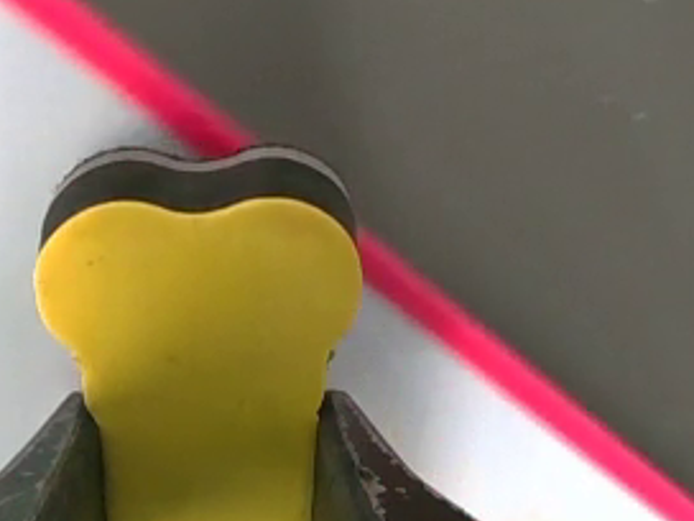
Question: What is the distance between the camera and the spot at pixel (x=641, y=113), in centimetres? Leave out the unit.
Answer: 25.1

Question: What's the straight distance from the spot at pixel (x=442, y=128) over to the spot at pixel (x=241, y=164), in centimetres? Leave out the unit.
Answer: 14.2

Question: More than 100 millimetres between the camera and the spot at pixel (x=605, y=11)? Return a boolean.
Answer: true

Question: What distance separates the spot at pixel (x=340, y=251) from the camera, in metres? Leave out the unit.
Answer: 0.120

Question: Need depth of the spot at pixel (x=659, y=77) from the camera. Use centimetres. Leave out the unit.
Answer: 25.0

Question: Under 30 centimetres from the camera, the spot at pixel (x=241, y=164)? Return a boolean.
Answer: true

